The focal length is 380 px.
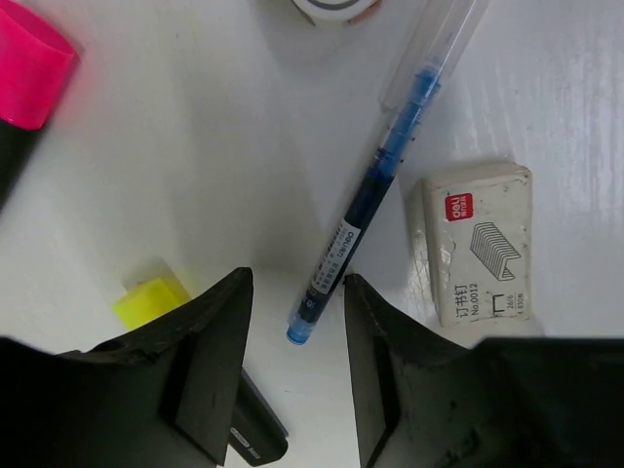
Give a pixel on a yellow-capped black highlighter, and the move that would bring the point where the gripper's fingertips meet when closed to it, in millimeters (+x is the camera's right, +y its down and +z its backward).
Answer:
[150,300], offset (-59, 9, -4)

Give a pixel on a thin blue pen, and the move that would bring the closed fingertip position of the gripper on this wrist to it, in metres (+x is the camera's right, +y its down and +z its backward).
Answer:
(375, 190), offset (0.028, -0.032, 0.020)

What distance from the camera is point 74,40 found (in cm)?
13.0

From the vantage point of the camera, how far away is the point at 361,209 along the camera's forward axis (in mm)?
132

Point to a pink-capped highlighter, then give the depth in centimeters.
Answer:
[28, 68], 12.1 centimeters

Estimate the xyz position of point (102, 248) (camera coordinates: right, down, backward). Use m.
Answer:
(-0.088, 0.004, -0.161)

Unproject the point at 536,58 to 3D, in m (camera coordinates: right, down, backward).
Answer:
(0.068, -0.054, -0.114)

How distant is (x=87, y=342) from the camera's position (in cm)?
18.3

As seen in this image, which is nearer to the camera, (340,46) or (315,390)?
(340,46)

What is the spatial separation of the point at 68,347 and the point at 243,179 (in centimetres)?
12.8

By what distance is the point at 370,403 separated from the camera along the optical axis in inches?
3.30

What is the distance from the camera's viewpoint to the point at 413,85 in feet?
0.386

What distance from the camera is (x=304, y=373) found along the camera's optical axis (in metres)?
0.172

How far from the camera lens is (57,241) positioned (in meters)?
0.162

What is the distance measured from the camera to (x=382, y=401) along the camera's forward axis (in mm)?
68

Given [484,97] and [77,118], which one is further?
[77,118]

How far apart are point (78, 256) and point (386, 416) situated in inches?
5.99

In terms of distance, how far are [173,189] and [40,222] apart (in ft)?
0.210

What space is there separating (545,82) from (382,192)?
0.194 feet
